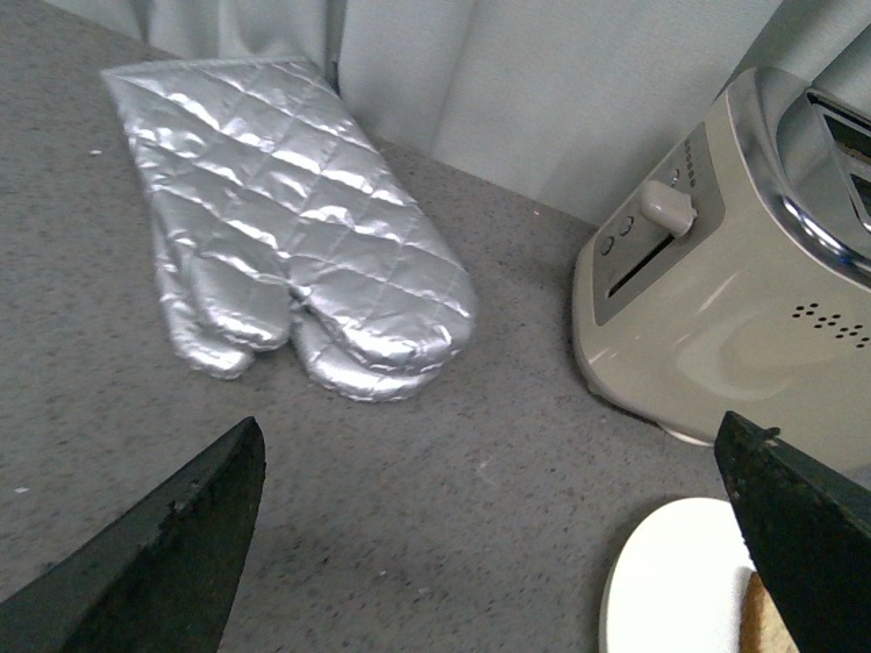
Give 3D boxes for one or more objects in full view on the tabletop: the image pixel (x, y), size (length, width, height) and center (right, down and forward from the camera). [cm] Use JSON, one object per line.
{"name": "silver quilted oven mitt", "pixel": [276, 219], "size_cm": [25.8, 16.1, 4.9], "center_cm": [-9.4, -6.6, 34.2]}

